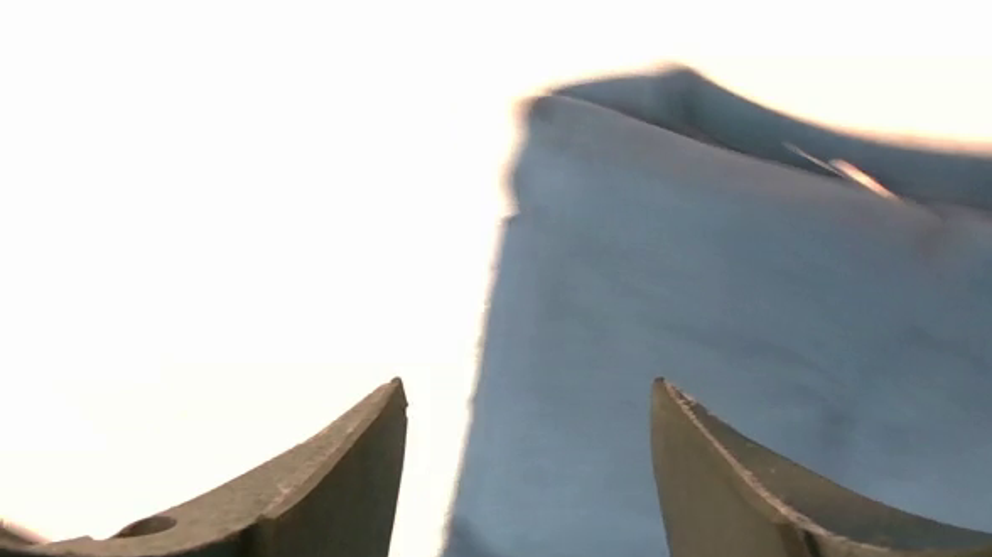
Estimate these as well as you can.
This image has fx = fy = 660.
> Find: distance between gripper tips and the blue fabric near x=888, y=341. Report lengths in centimeters.
Looks like 16.8 centimetres.
